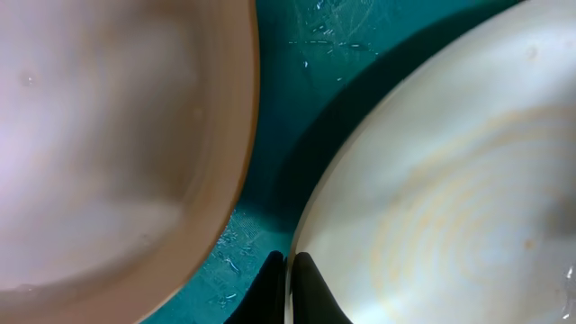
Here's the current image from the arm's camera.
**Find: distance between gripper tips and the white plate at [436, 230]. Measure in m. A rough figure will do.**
Looks like 0.06 m.

